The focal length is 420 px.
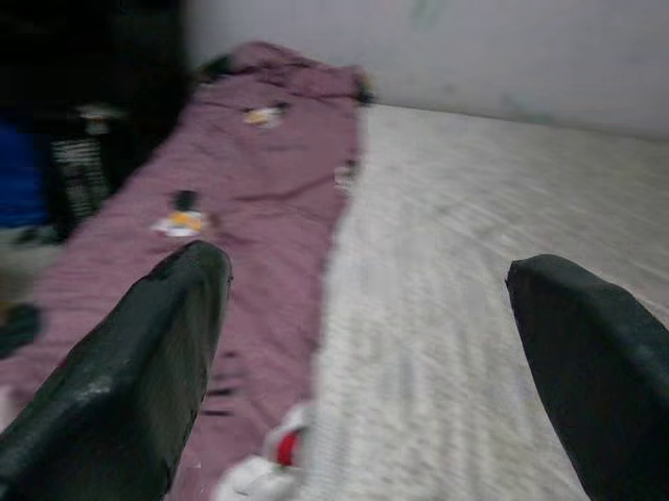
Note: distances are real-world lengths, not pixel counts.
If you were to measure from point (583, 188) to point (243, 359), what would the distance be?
2.771 feet

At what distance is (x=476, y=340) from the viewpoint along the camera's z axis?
1.869ft

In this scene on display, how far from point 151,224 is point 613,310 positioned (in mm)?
717

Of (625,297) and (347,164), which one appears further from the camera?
(347,164)

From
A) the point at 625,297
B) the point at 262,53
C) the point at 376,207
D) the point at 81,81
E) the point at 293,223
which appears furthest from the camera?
the point at 262,53

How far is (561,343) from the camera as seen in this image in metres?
0.080

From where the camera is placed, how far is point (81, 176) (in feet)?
3.672

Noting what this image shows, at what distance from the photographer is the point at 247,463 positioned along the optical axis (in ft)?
1.290

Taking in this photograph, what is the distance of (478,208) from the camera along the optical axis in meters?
0.838

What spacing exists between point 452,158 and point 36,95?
98.4cm

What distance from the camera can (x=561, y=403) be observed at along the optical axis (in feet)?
0.262

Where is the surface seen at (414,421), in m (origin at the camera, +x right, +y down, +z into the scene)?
(0.090, 0.195, 0.473)

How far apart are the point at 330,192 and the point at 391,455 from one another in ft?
1.578

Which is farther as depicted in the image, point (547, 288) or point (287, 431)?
point (287, 431)

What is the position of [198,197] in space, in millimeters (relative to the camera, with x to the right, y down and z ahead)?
(-239, -84, 752)

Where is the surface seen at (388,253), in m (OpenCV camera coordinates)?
(0.090, 0.013, 0.704)

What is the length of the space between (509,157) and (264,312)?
782 millimetres

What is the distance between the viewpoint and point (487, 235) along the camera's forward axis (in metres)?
0.768

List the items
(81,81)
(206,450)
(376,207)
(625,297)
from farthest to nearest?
(81,81) → (376,207) → (206,450) → (625,297)

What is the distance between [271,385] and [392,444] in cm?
14.3

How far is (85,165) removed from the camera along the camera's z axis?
1.110 metres

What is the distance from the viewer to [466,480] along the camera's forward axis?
42.6cm

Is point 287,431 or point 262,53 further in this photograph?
point 262,53
